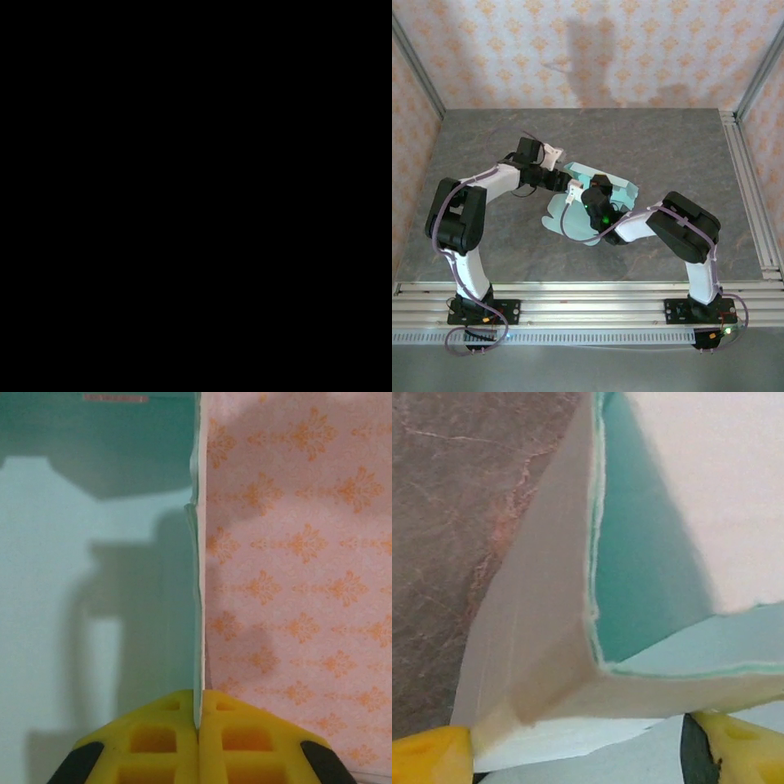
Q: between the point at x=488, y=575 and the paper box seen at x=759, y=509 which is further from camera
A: the point at x=488, y=575
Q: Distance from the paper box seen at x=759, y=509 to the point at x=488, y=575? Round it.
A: approximately 10 cm
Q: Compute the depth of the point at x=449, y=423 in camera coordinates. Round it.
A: approximately 15 cm
